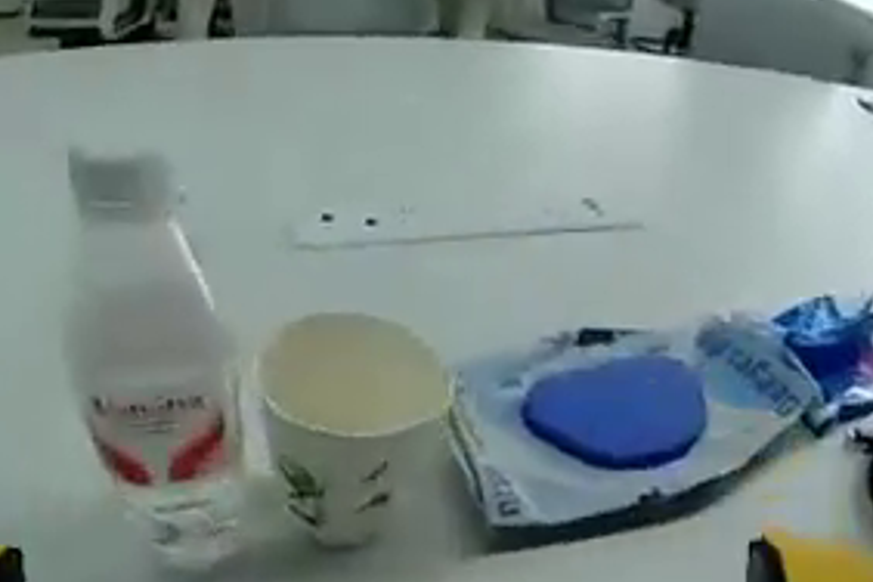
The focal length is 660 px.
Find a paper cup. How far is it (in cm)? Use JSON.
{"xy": [354, 388], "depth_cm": 26.2}
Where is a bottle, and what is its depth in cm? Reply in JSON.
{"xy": [150, 335], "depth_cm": 17.5}
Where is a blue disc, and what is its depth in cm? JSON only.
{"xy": [623, 413], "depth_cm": 31.4}
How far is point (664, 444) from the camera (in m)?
0.296
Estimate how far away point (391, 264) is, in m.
0.444
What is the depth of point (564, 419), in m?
0.310
